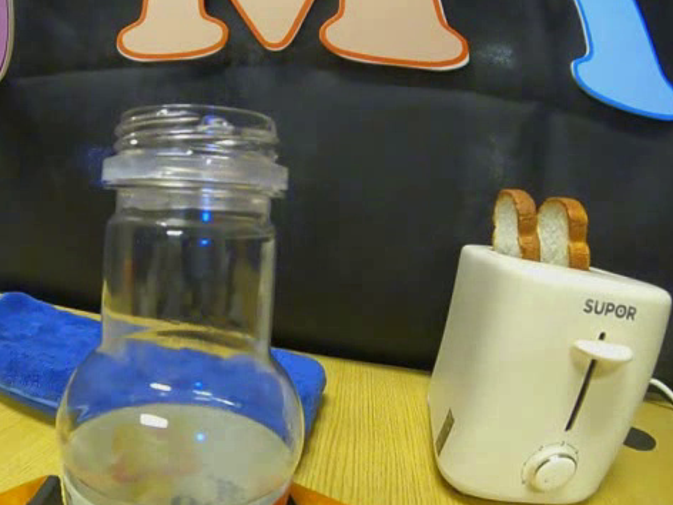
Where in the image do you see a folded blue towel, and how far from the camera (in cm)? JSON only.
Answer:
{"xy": [9, 344], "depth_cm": 28.9}

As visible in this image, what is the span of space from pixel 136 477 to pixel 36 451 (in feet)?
0.694

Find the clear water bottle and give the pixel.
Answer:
(180, 452)

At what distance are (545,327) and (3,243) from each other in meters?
0.627

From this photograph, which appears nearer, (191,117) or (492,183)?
(191,117)

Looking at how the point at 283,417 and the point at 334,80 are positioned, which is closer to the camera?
the point at 283,417

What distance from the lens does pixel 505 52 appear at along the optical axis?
15.82 inches

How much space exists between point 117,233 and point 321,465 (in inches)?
10.08

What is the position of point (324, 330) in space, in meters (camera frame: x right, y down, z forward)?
(-0.011, 0.094, 0.487)

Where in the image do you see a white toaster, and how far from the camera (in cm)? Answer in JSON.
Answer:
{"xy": [545, 381], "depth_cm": 22.7}

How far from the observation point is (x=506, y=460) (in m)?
0.234

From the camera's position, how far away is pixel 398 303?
468 mm

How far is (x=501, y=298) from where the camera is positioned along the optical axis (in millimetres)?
252

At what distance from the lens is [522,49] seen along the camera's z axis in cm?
40.0

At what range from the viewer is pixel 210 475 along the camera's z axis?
82 millimetres

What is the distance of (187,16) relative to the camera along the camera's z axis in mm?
413

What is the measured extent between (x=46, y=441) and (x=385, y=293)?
0.348 m

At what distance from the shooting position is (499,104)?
41.3 cm

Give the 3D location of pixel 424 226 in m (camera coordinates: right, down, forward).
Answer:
(0.088, -0.030, 0.446)

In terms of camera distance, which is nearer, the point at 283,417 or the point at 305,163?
the point at 283,417
